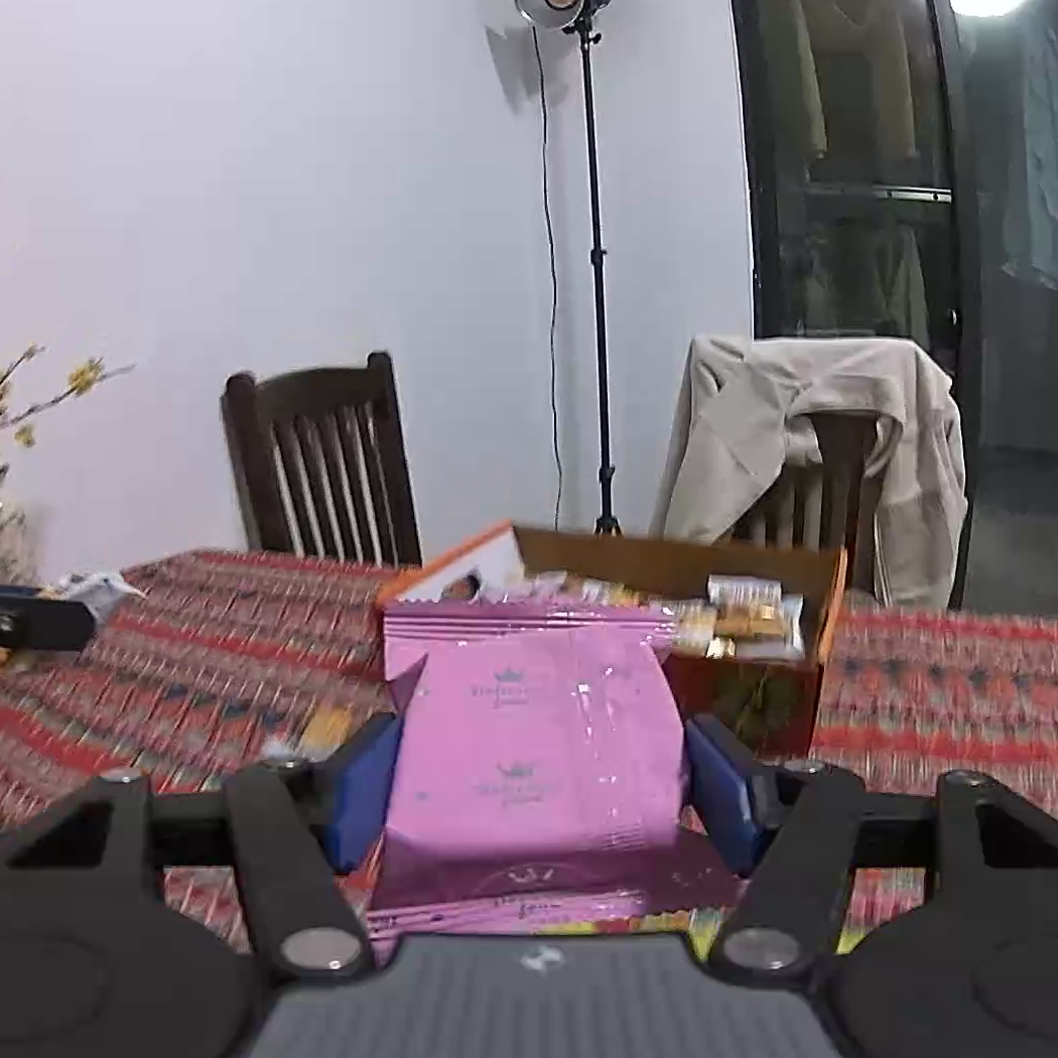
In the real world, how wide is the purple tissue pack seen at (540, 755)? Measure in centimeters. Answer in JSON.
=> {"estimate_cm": 4.7}
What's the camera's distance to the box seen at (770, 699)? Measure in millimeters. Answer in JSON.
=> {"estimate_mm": 436}
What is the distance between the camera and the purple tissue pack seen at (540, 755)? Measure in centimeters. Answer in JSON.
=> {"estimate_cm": 12.1}
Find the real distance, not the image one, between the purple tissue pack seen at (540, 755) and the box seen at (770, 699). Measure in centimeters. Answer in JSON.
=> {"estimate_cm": 34.8}
